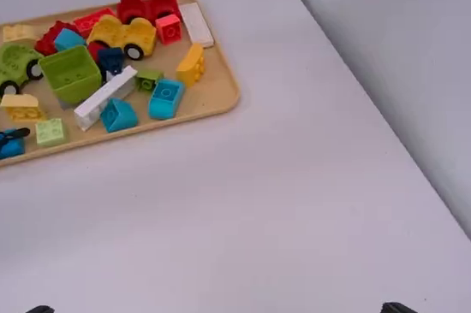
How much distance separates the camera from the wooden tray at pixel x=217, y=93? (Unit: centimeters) Around 47.0 centimeters.
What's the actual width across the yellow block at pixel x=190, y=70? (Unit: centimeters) Around 3.3 centimeters.
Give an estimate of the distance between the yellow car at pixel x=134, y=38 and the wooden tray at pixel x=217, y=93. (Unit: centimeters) Around 14.8 centimeters.
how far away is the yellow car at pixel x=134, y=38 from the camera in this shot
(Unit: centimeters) Around 48.5 centimeters.
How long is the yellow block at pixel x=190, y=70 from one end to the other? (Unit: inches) Around 2.0 inches.
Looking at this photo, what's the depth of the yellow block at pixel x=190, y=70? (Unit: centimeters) Around 45.1 centimeters.
